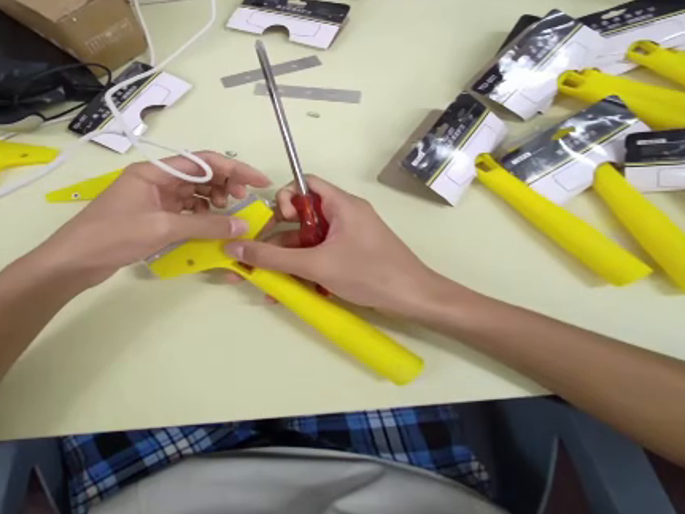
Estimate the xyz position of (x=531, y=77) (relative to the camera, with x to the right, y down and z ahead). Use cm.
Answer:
(16.2, -20.3, 43.7)

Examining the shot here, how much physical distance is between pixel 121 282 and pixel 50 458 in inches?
12.23

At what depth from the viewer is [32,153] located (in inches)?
15.73

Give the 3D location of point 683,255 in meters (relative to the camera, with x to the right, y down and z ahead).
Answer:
(0.233, -0.008, 0.415)

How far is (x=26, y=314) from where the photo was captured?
28.1 cm

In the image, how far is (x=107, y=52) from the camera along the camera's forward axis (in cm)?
40.6

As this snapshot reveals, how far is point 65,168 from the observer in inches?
15.87

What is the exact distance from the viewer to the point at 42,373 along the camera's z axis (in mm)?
365

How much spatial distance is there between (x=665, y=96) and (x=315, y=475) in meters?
0.519

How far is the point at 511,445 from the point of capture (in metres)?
0.661

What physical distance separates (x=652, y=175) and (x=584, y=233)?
0.286 feet

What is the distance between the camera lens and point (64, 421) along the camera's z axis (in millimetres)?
367

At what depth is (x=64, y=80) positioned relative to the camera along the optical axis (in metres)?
0.390

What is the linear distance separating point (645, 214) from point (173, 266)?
348mm

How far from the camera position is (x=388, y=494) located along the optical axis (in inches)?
18.67

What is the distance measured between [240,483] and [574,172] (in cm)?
43.8

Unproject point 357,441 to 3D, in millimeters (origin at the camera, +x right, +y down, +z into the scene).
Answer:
(6, 216, 538)
